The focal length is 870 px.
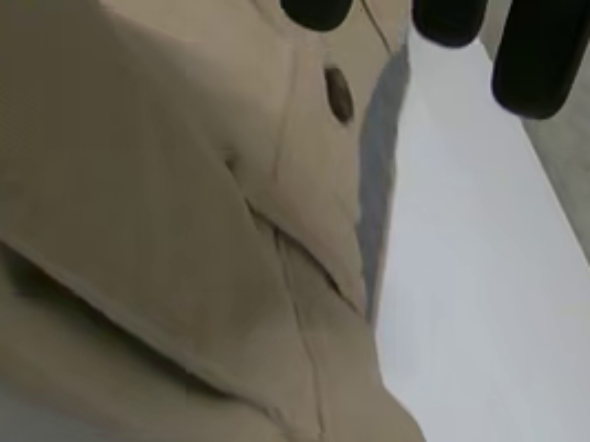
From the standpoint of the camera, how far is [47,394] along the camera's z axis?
157 mm

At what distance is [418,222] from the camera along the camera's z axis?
0.348 m

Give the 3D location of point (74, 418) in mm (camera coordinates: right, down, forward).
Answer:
(-40, 36, 160)

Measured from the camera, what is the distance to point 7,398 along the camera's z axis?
0.493 feet

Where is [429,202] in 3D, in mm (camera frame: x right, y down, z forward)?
(57, -8, 368)

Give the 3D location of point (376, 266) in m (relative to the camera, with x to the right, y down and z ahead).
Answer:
(0.028, 0.016, 0.298)

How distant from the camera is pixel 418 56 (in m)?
0.450

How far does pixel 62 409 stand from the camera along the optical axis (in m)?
0.159

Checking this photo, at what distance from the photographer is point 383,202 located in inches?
12.77

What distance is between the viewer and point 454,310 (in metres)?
0.337

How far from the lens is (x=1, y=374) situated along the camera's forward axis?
0.152 m

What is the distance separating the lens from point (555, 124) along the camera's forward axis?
0.557 m
